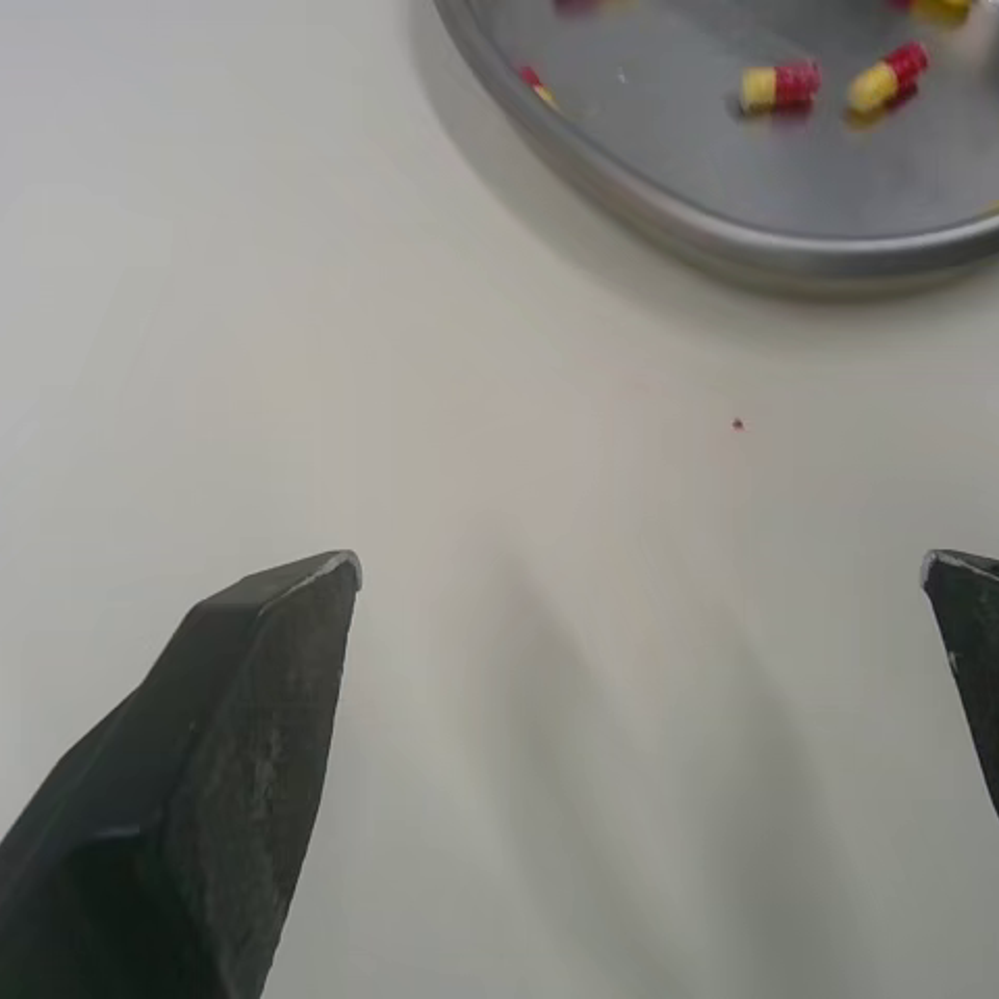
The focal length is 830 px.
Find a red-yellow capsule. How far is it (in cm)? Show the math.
Location: (769, 88)
Opposite edges: (742, 92), (820, 81)
Span in pixels = √((820 − 742)² + (92 − 81)²) = 79 px
Physical span ≈ 1.7 cm
Distance = focal length × physical span ÷ span in pixels = 830 × 1.7 ÷ 79 = 17.9 cm
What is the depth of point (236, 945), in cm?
6.3
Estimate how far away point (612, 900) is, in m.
0.137
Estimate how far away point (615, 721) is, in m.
0.146
